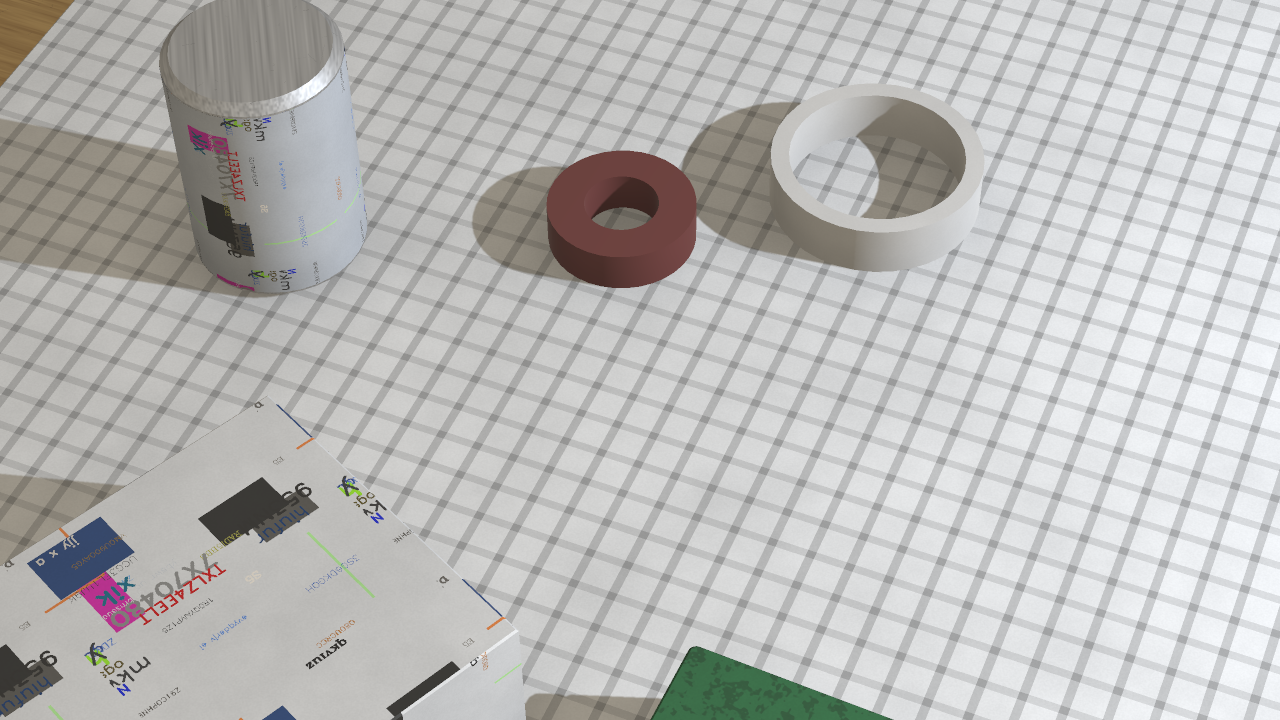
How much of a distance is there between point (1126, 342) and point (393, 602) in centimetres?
34.4

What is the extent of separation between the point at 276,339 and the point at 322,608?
0.658 feet

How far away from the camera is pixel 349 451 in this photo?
1033 mm

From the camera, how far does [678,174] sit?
1.11 m

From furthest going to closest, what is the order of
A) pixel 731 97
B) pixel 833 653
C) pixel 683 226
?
1. pixel 731 97
2. pixel 683 226
3. pixel 833 653

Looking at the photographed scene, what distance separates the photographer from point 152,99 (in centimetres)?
117.1

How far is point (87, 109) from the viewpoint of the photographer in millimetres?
1168

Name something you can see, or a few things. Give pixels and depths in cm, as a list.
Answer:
- can [265, 142]: 102.0 cm

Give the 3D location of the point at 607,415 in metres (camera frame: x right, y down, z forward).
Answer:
(-0.013, 0.023, 1.044)

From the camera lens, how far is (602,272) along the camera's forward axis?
1.08 metres

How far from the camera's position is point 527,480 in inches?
40.26

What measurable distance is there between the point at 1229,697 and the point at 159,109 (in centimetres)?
54.1

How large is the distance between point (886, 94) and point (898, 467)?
19.3 centimetres

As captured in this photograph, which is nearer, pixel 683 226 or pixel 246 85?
pixel 246 85

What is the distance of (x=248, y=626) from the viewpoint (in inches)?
35.33

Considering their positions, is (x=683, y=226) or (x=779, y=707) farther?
(x=683, y=226)

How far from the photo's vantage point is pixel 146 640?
0.89 meters

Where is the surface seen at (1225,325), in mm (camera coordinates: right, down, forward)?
(244, -14, 1073)
